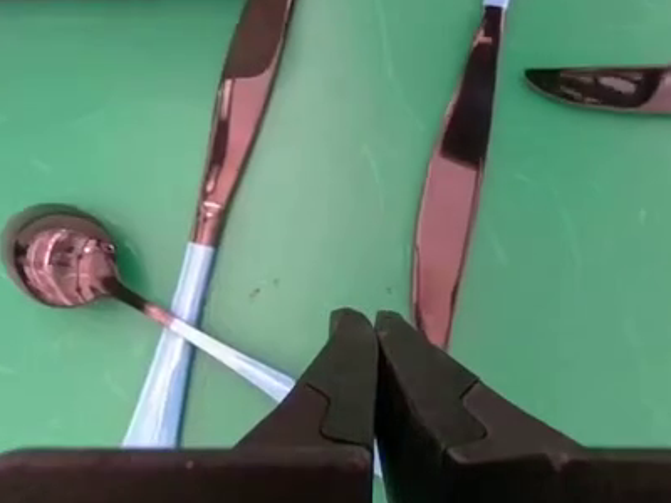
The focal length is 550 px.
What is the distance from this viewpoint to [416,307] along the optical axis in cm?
18.5

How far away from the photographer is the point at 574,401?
179mm

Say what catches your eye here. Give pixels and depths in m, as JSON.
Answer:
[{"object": "spoon", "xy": [57, 262], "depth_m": 0.184}, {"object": "knives", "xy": [463, 143], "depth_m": 0.194}]

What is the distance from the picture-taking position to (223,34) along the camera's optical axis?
20.7 centimetres

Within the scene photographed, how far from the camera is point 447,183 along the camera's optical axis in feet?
0.63

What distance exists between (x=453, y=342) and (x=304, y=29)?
128 millimetres

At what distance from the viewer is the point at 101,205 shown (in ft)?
0.64

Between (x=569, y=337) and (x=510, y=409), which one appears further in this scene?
(x=569, y=337)

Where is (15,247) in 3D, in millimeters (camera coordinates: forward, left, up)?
(186, 112, 1)

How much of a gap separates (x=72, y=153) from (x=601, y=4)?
20.6cm

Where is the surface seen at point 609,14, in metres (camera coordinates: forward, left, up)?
(0.203, -0.102, 0.089)

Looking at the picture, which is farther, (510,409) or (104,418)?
(104,418)

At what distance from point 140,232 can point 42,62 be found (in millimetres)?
80

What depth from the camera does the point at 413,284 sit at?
187 mm

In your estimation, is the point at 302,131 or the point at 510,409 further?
the point at 302,131

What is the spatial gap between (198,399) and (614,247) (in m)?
0.15

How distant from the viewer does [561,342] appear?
18.3cm

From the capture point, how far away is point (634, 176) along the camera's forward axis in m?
0.19
